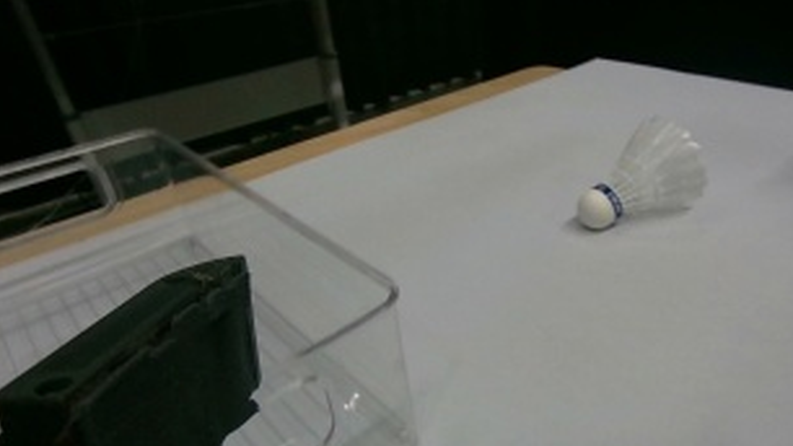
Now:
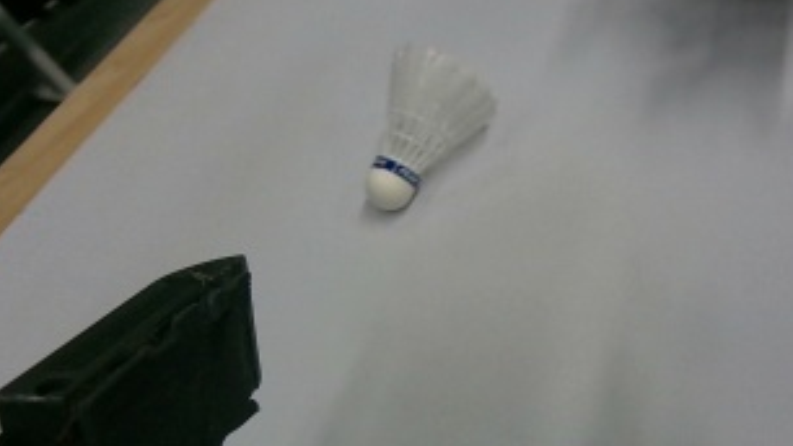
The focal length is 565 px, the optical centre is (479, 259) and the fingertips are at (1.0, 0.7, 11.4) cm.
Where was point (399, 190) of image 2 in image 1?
[605, 211]
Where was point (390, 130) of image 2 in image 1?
[615, 170]
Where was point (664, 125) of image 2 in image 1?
out of view
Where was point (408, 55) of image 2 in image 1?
[652, 124]
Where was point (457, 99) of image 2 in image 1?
[678, 163]
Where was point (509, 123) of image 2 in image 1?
[709, 211]
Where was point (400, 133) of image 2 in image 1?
[623, 172]
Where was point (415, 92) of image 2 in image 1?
[648, 146]
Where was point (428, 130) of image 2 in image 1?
[646, 177]
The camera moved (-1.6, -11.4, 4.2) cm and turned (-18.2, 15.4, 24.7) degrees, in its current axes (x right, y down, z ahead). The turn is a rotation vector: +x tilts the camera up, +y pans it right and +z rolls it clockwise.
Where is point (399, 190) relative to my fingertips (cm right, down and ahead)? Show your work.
Same point in image 1: (605, 211)
Lens distortion: small
Corrected for the turn = (605, 211) rotated by (18.2, -15.4, -24.7) degrees = (384, 6)
Parallax in y = 6 − 190 = -184 px
Pixels from centre = 6 − 259 = -253 px
Depth = (focal length × move down − pixels from centre × move ahead) / parallax = (565 × (-11.4) − (-253) × 4.2) / (-184) = (-6441 − (-1062.6)) / (-184) = -5378.4 / (-184) = 29.2 cm
Right of the camera = (x − centre x) × depth / focal length = (399 − 479) × 29.2 / 565 = -4.1 cm
Down from the camera = (y − centre y) × depth / focal length = (190 − 259) × 29.2 / 565 = -3.6 cm
Offset = (right, down, depth) − fingertips = (-4.1, -3.6, 29.2) − (1.0, 0.7, 11.4) = (-5.1, -4.3, 17.8) cm
Between the fingers? no
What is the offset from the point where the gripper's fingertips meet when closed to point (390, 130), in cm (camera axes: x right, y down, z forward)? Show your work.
Same point in image 1: (615, 170)
Lens distortion: small
Corrected for the turn = (615, 170) rotated by (18.2, -15.4, -24.7) degrees = (375, -44)
Parallax in y = -44 − 130 = -174 px
Pixels from centre = -44 − 259 = -303 px
Depth = (focal length × move down − pixels from centre × move ahead) / parallax = (565 × (-11.4) − (-303) × 4.2) / (-174) = (-6441 − (-1272.6)) / (-174) = -5168.4 / (-174) = 29.7 cm
Right of the camera = (x − centre x) × depth / focal length = (390 − 479) × 29.7 / 565 = -4.7 cm
Down from the camera = (y − centre y) × depth / focal length = (130 − 259) × 29.7 / 565 = -6.8 cm
Offset = (right, down, depth) − fingertips = (-4.7, -6.8, 29.7) − (1.0, 0.7, 11.4) = (-5.7, -7.5, 18.3) cm
Between the fingers? no
